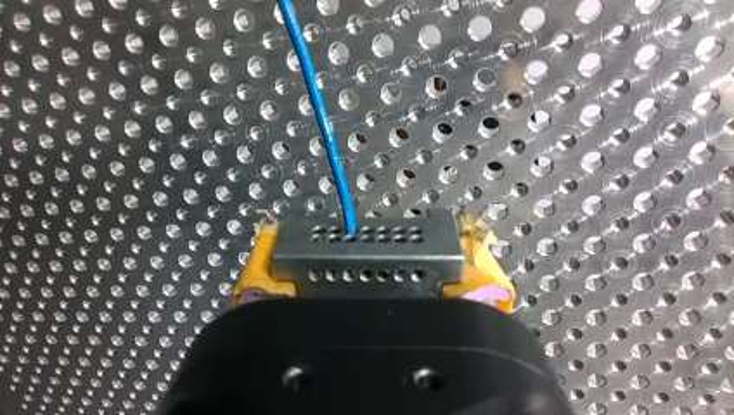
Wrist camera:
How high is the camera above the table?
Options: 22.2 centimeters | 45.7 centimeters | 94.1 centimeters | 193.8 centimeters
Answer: 22.2 centimeters
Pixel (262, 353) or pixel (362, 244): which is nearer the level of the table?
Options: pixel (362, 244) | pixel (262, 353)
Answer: pixel (362, 244)
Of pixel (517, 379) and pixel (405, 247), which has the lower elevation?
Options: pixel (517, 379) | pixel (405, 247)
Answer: pixel (405, 247)
